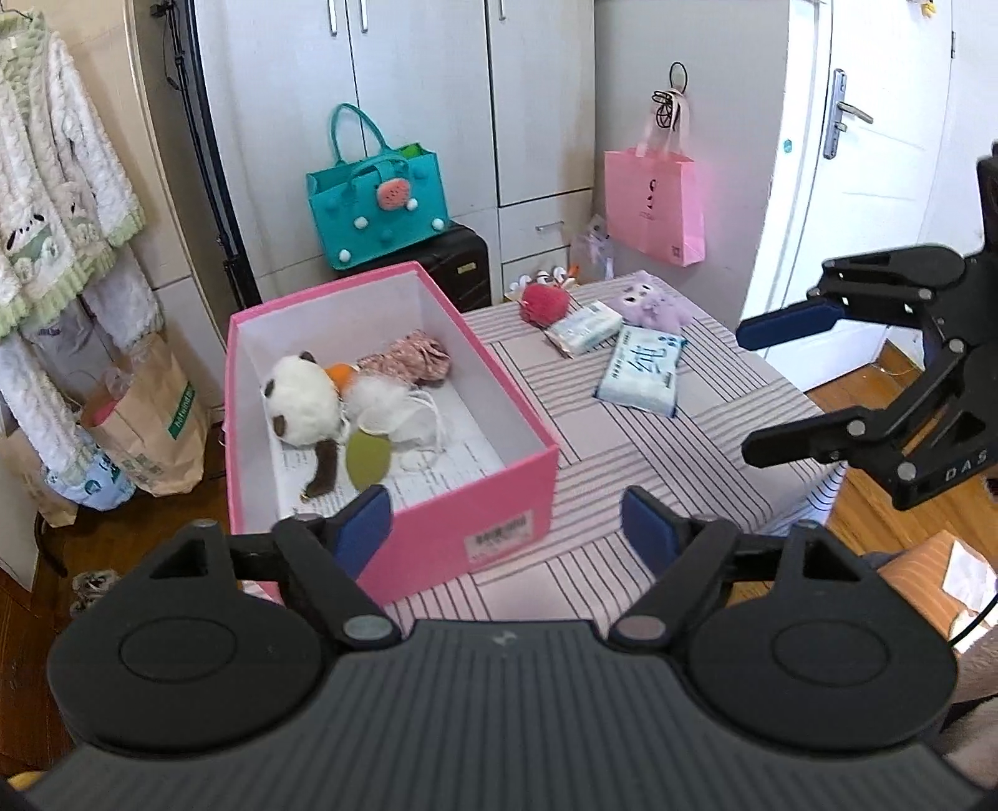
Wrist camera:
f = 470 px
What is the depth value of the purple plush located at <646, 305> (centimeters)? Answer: 53.3 centimeters
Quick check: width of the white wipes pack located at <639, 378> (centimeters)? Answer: 7.3 centimeters
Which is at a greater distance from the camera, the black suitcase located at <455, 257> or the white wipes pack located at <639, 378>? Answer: the black suitcase
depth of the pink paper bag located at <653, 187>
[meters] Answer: 1.047 meters
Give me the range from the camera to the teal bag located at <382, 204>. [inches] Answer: 35.6 inches
